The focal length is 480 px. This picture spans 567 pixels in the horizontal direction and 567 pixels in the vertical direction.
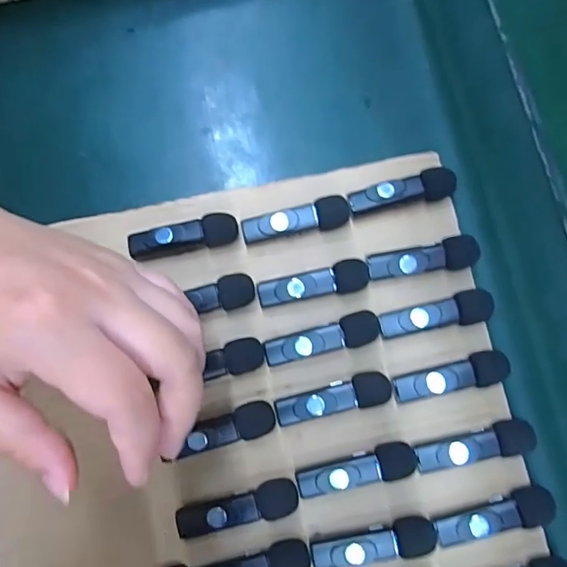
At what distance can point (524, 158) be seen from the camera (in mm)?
319

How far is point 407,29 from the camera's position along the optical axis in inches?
12.50

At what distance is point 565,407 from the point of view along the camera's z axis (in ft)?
0.894

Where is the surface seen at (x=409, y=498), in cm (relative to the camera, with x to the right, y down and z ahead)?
(7.0, 11.9, 26.6)

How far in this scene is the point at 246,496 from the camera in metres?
0.257

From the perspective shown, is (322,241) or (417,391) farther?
(322,241)

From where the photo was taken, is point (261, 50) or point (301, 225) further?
point (261, 50)

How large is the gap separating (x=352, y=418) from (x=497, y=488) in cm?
8.7

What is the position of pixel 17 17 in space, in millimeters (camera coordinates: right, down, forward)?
(-183, -183, 334)

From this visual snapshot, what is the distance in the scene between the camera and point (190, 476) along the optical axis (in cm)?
27.0

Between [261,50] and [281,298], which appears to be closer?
[281,298]

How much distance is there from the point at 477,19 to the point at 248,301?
0.814 ft

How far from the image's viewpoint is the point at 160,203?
0.300 metres

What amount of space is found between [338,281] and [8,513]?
22.0cm

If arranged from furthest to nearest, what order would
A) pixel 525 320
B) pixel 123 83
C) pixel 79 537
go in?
1. pixel 123 83
2. pixel 525 320
3. pixel 79 537

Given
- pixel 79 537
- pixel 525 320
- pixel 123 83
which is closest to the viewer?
pixel 79 537

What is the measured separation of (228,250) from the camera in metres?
0.294

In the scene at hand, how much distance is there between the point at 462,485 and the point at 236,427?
0.428 feet

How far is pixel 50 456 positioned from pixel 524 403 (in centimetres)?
24.0

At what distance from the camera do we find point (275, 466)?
0.272 m

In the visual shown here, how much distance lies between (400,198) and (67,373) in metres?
0.203

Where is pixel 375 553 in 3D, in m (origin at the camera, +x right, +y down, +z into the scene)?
(0.048, 0.140, 0.248)

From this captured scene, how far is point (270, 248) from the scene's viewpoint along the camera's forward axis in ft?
0.970
